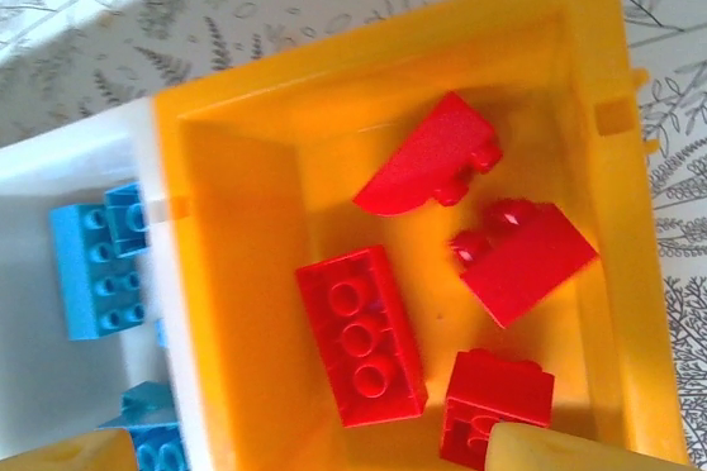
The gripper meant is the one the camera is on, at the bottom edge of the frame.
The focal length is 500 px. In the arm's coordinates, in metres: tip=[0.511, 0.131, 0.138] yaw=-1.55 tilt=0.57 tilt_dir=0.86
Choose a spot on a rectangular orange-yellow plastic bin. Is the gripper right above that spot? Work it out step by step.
Rectangular orange-yellow plastic bin: at (271, 143)
Spot straight below the gripper: (431, 330)
Error right in the picture ≈ -0.053 m
Error up in the picture ≈ 0.073 m
Picture right, in the arm's axes = (cos(yaw), sin(yaw)) = (cos(-1.55), sin(-1.55)) = (0.021, -1.000)
Picture up, in the arm's axes = (-sin(yaw), cos(yaw)) = (1.000, 0.021)
Move = error right × picture right + error up × picture up = -0.053 × (0.021, -1.000) + 0.073 × (1.000, 0.021) = (0.072, 0.055) m
Target = tip + move = (0.511, 0.131) + (0.072, 0.055) = (0.583, 0.186) m
Length of the move = √(0.072² + 0.055²) = 0.091 m
Lined up (within 0.02 m)? 0.091 ≥ 0.02, so no
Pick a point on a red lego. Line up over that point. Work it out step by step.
Red lego: at (361, 329)
Spot straight below the gripper: (431, 330)
Error right in the picture ≈ -0.022 m
Error up in the picture ≈ 0.002 m
Picture right, in the arm's axes = (cos(yaw), sin(yaw)) = (cos(-1.55), sin(-1.55)) = (0.021, -1.000)
Picture up, in the arm's axes = (-sin(yaw), cos(yaw)) = (1.000, 0.021)
Move = error right × picture right + error up × picture up = -0.022 × (0.021, -1.000) + 0.002 × (1.000, 0.021) = (0.002, 0.022) m
Target = tip + move = (0.511, 0.131) + (0.002, 0.022) = (0.513, 0.153) m
Length of the move = √(0.002² + 0.022²) = 0.022 m
Lined up before the move (within 0.02 m)? 0.022 ≥ 0.02, so no
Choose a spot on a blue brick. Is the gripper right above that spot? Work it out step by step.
Blue brick: at (100, 282)
Spot straight below the gripper: (431, 330)
Error right in the picture ≈ -0.147 m
Error up in the picture ≈ 0.018 m
Picture right, in the arm's axes = (cos(yaw), sin(yaw)) = (cos(-1.55), sin(-1.55)) = (0.021, -1.000)
Picture up, in the arm's axes = (-sin(yaw), cos(yaw)) = (1.000, 0.021)
Move = error right × picture right + error up × picture up = -0.147 × (0.021, -1.000) + 0.018 × (1.000, 0.021) = (0.015, 0.147) m
Target = tip + move = (0.511, 0.131) + (0.015, 0.147) = (0.526, 0.278) m
Length of the move = √(0.015² + 0.147²) = 0.148 m
Lined up (within 0.02 m)? 0.148 ≥ 0.02, so no
